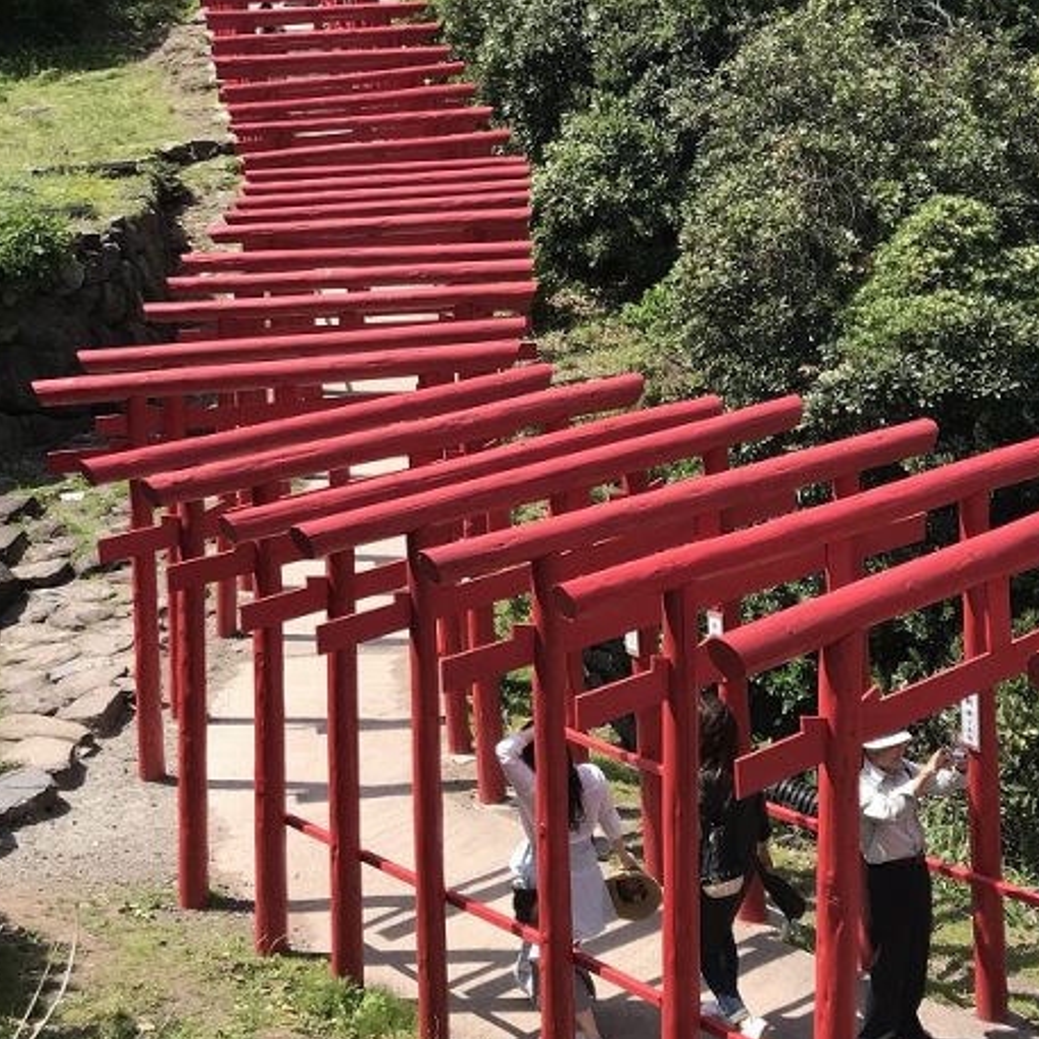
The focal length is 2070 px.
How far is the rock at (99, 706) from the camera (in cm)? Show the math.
Edges: (62, 720), (129, 688)
Real size ≈ 35.9 cm
Size in the image = √((129 − 62)² + (720 − 688)²) = 74 px
Depth = focal length × real size / size in the image = 2070 × 35.9 / 74 = 1004.2 cm
